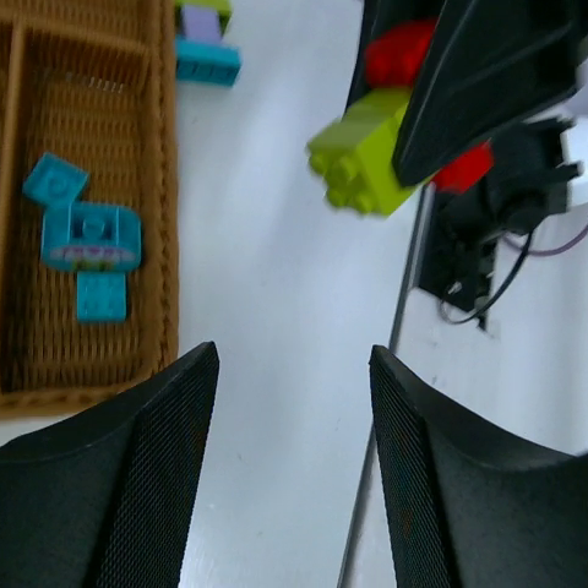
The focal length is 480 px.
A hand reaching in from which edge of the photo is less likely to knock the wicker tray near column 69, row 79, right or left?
right
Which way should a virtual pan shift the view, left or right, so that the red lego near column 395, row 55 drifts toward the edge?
left
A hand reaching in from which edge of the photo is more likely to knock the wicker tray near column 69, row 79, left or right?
left
